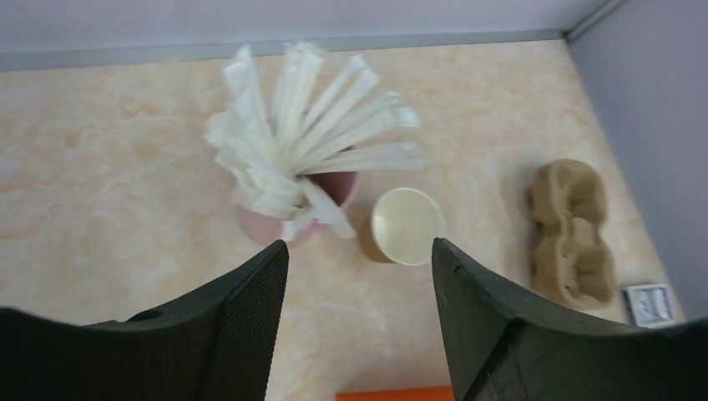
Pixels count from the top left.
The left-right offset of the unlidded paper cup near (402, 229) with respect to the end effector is 0.049 meters right.
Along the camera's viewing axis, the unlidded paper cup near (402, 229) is 0.425 meters out.
